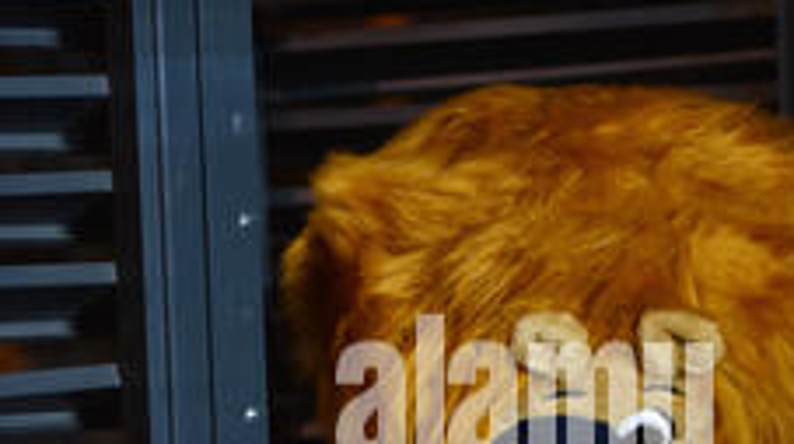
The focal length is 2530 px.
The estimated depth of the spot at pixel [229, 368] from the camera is 2.6m.
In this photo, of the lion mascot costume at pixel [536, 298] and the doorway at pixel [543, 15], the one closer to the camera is the lion mascot costume.
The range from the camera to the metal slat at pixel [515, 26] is 3.1m.
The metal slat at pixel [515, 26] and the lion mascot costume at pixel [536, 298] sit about 0.6m from each other.
